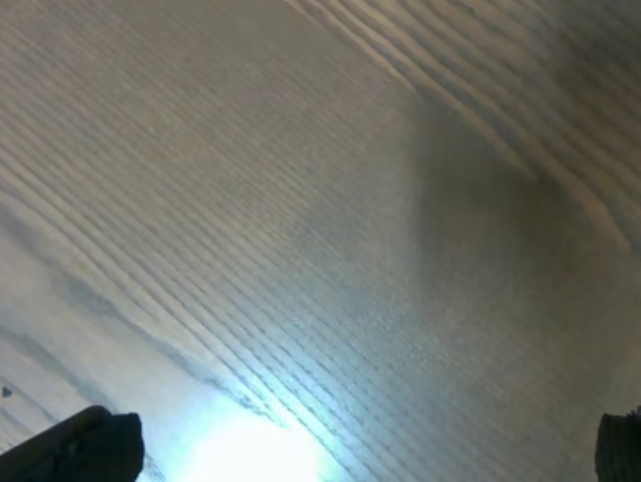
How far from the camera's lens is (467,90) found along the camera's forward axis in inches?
11.20

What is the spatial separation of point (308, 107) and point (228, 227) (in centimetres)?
7.8

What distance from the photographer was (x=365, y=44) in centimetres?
29.5

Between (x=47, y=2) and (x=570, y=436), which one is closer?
(x=570, y=436)

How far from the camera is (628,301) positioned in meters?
0.263

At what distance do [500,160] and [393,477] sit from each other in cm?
17.3

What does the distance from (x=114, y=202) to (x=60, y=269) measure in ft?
0.153

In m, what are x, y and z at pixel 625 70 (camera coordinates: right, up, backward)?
(0.162, 0.090, -0.273)

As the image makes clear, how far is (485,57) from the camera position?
0.285 meters

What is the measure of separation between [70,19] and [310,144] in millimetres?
157

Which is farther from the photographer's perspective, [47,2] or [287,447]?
[47,2]

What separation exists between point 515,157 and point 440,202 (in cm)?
4.6

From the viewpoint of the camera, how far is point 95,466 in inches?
3.82

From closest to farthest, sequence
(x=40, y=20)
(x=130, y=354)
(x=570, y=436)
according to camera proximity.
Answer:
1. (x=570, y=436)
2. (x=130, y=354)
3. (x=40, y=20)

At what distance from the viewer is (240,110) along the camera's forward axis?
0.990 ft

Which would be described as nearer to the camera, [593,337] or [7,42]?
[593,337]

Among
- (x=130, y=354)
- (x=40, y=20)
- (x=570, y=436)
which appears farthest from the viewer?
(x=40, y=20)

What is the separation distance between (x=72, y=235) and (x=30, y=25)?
12.4cm

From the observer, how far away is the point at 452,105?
0.285 meters

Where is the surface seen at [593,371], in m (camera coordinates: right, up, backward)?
(0.140, -0.066, -0.262)

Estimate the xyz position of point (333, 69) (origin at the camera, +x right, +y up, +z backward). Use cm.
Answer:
(0.8, 9.3, -29.6)

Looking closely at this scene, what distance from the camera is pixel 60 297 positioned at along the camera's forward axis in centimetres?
30.7

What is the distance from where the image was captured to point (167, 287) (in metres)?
0.299
